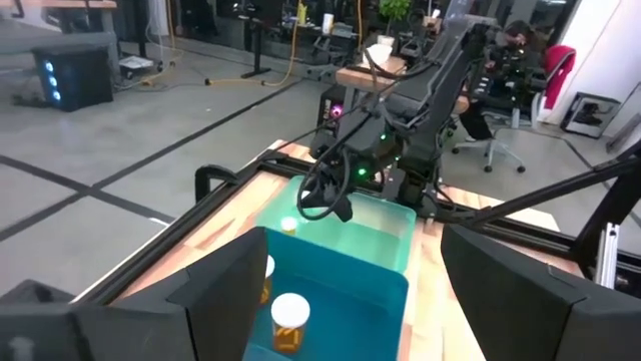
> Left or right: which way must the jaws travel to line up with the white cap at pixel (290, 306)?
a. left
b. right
a.
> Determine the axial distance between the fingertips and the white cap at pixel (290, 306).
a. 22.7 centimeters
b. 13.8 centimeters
a.
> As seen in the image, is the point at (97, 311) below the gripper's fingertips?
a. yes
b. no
a.
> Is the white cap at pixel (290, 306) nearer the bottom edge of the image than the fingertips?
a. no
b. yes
b.
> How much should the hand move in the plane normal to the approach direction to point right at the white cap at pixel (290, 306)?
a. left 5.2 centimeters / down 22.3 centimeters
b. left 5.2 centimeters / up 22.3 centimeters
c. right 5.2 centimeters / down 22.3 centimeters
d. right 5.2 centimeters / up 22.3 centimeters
a.
